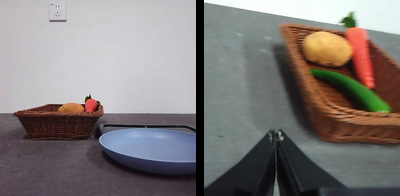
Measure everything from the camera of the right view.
Does the yellow-orange fruit at (327,48) measure less than 5in from side to side? True or false?
true

Which lies at the greater depth: the slim dark green pepper at (352,91) or the yellow-orange fruit at (327,48)?
the yellow-orange fruit

Next: overall length of the yellow-orange fruit at (327,48). Report lengths in inches.
~3.6in

